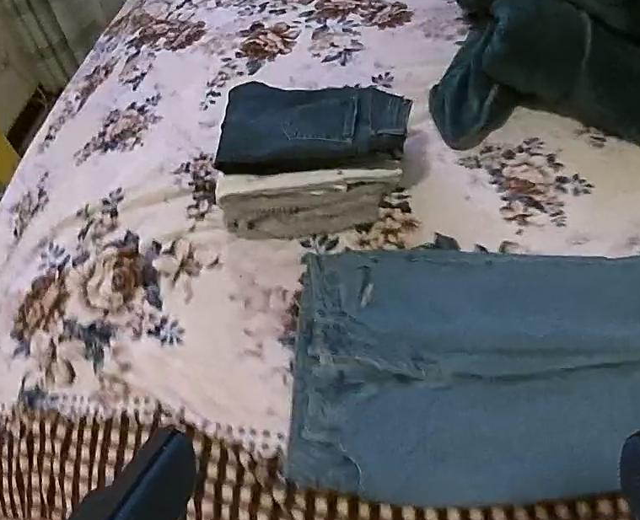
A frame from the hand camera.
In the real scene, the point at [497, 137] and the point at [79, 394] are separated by 90.2 cm, point to point.
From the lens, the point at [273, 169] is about 90.4 cm away.
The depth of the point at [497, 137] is 96.7 cm.
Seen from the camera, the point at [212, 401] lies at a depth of 75.6 cm.
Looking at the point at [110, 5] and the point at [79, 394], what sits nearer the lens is the point at [79, 394].
